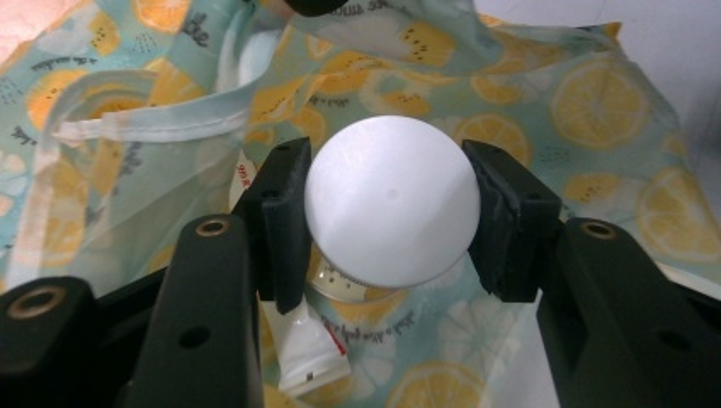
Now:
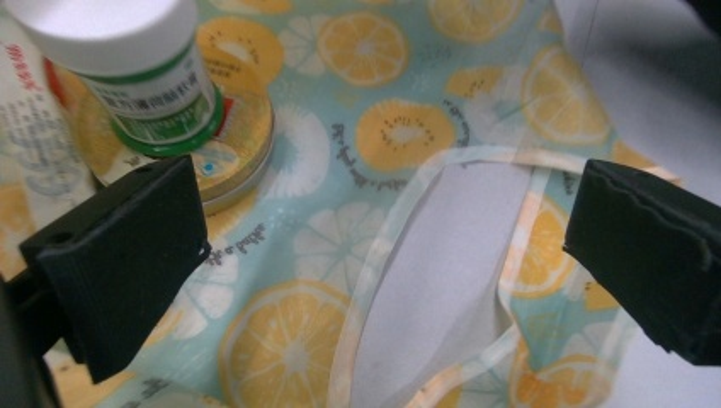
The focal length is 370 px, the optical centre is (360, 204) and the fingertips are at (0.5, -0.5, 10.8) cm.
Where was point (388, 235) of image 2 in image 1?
[518, 337]
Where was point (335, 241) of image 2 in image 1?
[470, 331]
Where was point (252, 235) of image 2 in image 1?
[405, 319]
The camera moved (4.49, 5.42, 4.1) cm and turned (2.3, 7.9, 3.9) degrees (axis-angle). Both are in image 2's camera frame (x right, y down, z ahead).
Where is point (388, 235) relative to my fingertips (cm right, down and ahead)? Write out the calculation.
Match in image 1: (518, 337)
Lens distortion: small
With the camera's turn undone = (518, 337) rotated by (-2.3, -7.9, -3.9) degrees = (471, 338)
Disparity in y = 338 - 235 = 103 px
Pixels from centre = 338 - 204 = 134 px
Depth = (focal length * move down - pixels from centre * move ahead) / disparity = (370 * 5.42 - 134 * 4.1) / 103 = (2005.4 - 549.4) / 103 = 1456 / 103 = 14.1 cm
Right of the camera = (x - centre x) * depth / focal length = (388 - 360) * 14.1 / 370 = 1.1 cm
Down from the camera = (y - centre y) * depth / focal length = (235 - 204) * 14.1 / 370 = 1.2 cm
From the fingertips = (right, down, depth) - fingertips = (1.1, 1.2, 14.1) - (0.5, -0.5, 10.8) = (0.6, 1.7, 3.3) cm
Is that point where the fingertips would close? no
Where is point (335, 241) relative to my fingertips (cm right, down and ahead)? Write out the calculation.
Match in image 1: (470, 331)
Lens distortion: small
With the camera's turn undone = (470, 331) rotated by (-2.3, -7.9, -3.9) degrees = (426, 337)
Disparity in y = 337 - 241 = 96 px
Pixels from centre = 337 - 204 = 133 px
Depth = (focal length * move down - pixels from centre * move ahead) / disparity = (370 * 5.42 - 133 * 4.1) / 96 = (2005.4 - 545.3) / 96 = 1460.1 / 96 = 15.2 cm
Right of the camera = (x - centre x) * depth / focal length = (335 - 360) * 15.2 / 370 = -1.0 cm
Down from the camera = (y - centre y) * depth / focal length = (241 - 204) * 15.2 / 370 = 1.5 cm
From the fingertips = (right, down, depth) - fingertips = (-1.0, 1.5, 15.2) - (0.5, -0.5, 10.8) = (-1.5, 2.0, 4.4) cm
Is that point where the fingertips would close? no
